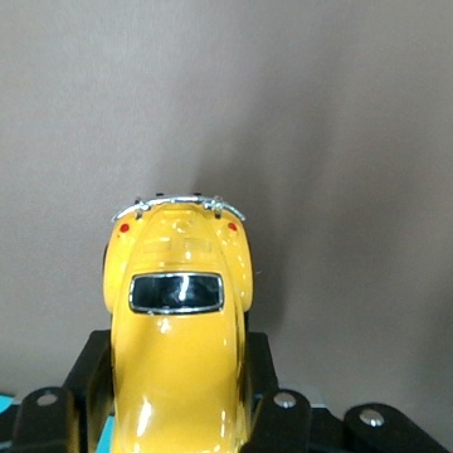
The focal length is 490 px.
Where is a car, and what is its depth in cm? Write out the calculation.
Pixel: (178, 264)
Edge pixels: (111, 333), (244, 333)
Apparent size = 244 - 111 = 133 px
Actual size ≈ 3.9 cm
Distance from the camera = focal length × actual size / apparent size = 490 × 3.9 / 133 = 14.4 cm
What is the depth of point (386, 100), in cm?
25.1
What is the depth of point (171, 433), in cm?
13.4
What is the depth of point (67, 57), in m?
0.246
